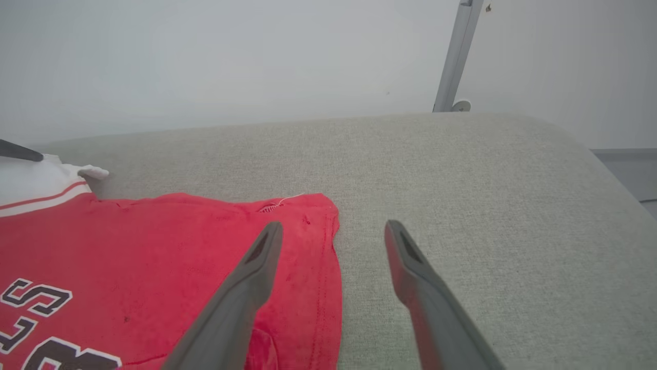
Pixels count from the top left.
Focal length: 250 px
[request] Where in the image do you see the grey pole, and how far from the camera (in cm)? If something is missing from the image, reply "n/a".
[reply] x=453, y=56, 53.5 cm
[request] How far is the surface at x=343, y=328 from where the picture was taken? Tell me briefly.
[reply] Depth: 18.1 cm.
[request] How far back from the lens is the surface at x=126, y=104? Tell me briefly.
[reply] Somewhere near 52.3 cm.
